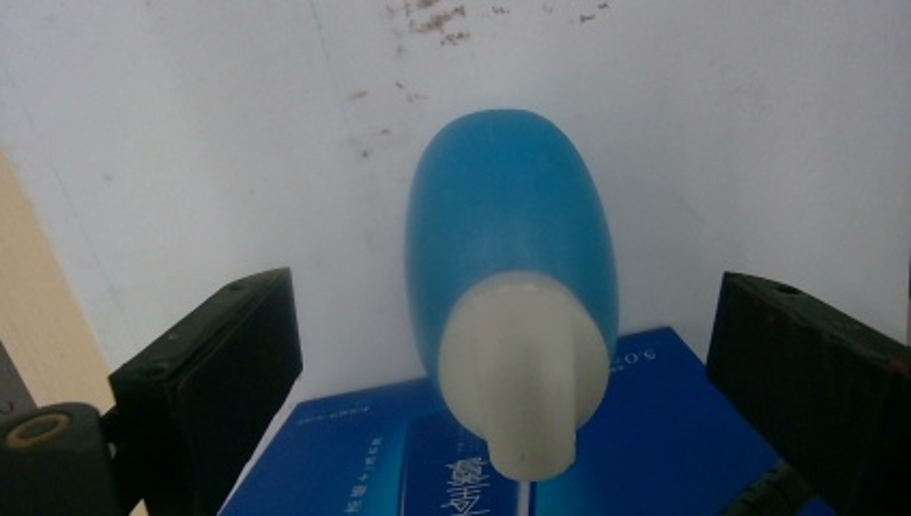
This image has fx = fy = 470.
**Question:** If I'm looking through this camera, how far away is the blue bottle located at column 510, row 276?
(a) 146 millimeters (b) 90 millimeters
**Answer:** (b) 90 millimeters

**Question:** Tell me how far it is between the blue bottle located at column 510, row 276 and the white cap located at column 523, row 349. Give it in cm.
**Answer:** 1.6 centimeters

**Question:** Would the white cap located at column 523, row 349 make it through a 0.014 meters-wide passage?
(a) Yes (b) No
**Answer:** (b) No

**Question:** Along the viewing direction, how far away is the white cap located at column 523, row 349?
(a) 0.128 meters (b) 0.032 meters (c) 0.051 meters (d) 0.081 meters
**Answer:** (d) 0.081 meters

